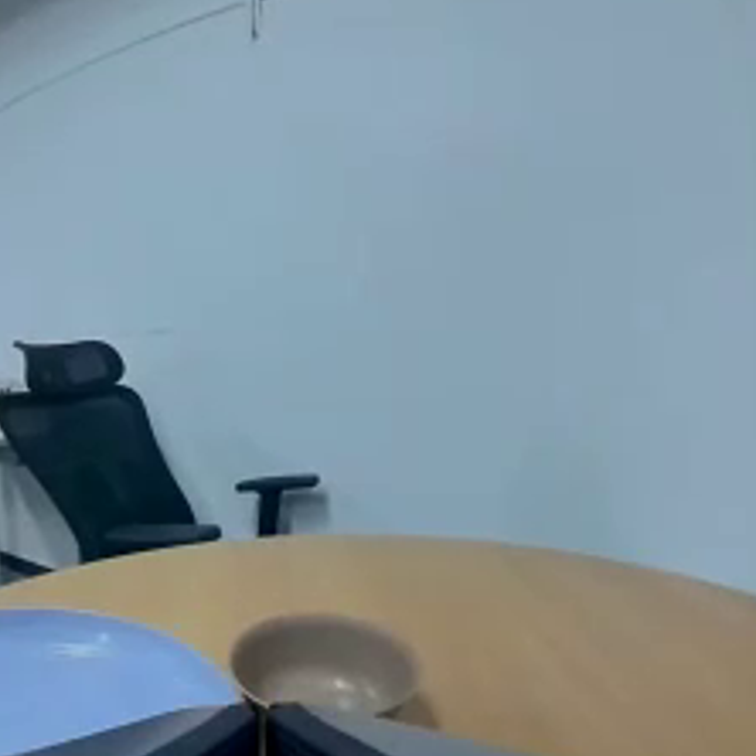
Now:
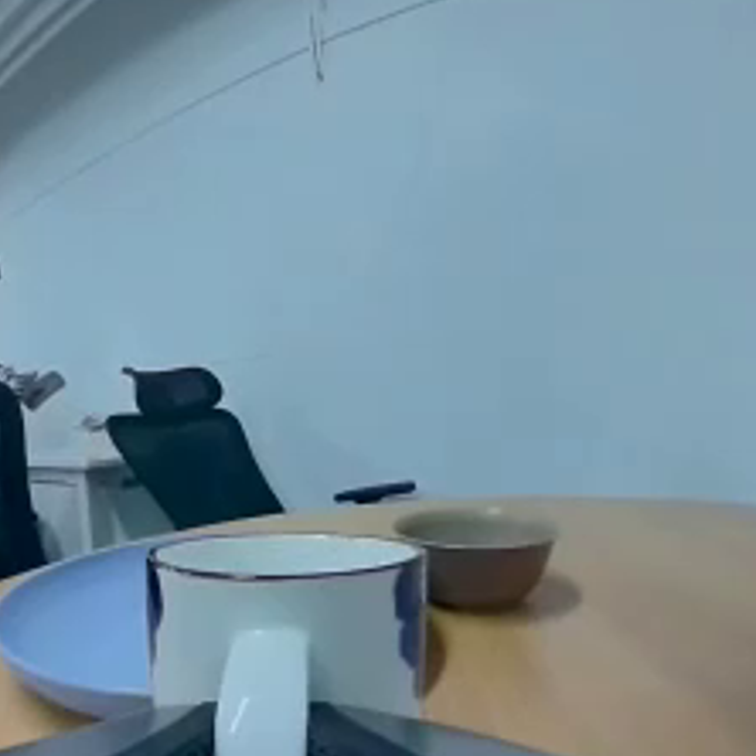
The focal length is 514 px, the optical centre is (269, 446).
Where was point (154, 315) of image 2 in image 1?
[60, 276]
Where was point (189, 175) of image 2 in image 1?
[106, 128]
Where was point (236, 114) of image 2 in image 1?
[162, 66]
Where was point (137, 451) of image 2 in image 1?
[28, 431]
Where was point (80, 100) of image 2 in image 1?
[1, 36]
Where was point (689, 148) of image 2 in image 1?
[634, 158]
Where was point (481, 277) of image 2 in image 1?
[402, 269]
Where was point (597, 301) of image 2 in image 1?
[519, 307]
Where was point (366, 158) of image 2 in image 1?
[294, 128]
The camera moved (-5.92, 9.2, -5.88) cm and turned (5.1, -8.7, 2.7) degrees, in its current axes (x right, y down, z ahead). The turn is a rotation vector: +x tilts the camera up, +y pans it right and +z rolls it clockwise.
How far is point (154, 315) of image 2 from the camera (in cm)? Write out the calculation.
In image 1: (60, 276)
Lens distortion: too large to triangulate
Depth by eye ~ 200.2 cm
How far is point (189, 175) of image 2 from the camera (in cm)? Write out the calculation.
In image 1: (106, 128)
Lens distortion: too large to triangulate
Depth by eye ~ 186.8 cm
